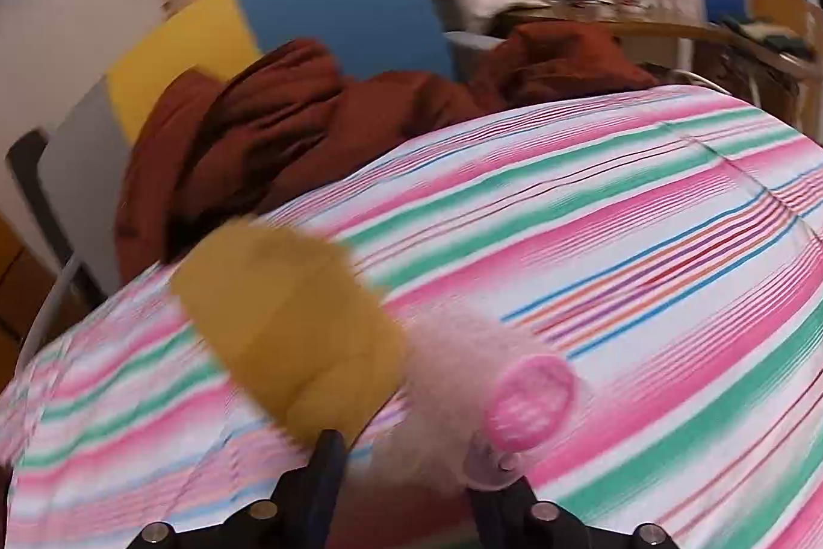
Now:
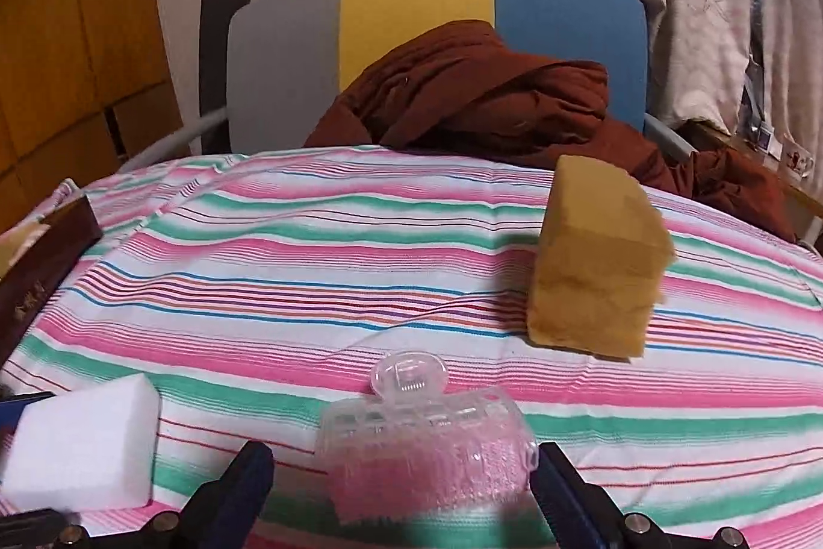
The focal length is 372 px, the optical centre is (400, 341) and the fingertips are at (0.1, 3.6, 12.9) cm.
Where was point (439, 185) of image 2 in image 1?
[177, 308]
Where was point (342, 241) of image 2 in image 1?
[124, 428]
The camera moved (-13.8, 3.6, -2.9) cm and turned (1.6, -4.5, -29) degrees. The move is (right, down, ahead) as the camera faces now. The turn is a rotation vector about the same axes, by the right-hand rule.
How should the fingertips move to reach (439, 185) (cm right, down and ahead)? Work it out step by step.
Match in image 1: (177, 308)
Lens distortion: too large to triangulate
Depth ~ 28.3 cm
Right of the camera ~ 3.1 cm
Down from the camera ~ -12.7 cm
From the fingertips = (right, down, depth) - fingertips = (3.1, -12.7, 28.3) - (0.1, 3.6, 12.9) = (3.0, -16.3, 15.4) cm
Between the fingers? no
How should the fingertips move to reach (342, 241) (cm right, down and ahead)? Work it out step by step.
Match in image 1: (124, 428)
Lens distortion: too large to triangulate
Depth ~ 23.6 cm
Right of the camera ~ -3.8 cm
Down from the camera ~ -6.6 cm
From the fingertips = (right, down, depth) - fingertips = (-3.8, -6.6, 23.6) - (0.1, 3.6, 12.9) = (-3.9, -10.2, 10.7) cm
Between the fingers? no
